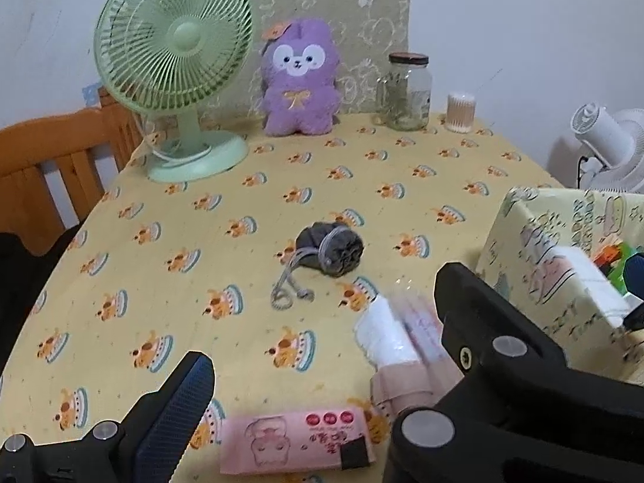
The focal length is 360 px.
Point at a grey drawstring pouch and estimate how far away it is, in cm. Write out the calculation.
Location: (332, 248)
Edges: (273, 287), (354, 231)
Span in pixels = √((354 − 273)² + (287 − 231)²) = 98 px
Physical span ≈ 8.6 cm
Depth = focal length × physical span / span in pixels = 360 × 8.6 / 98 = 31.6 cm
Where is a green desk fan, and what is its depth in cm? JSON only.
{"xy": [179, 62], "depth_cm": 34.9}
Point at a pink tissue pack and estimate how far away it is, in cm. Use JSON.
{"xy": [294, 441], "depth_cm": 19.5}
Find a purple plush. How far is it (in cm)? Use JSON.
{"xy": [298, 80], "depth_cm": 55.2}
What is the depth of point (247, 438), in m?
0.196
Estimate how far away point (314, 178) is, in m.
0.475
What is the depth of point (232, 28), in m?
0.378
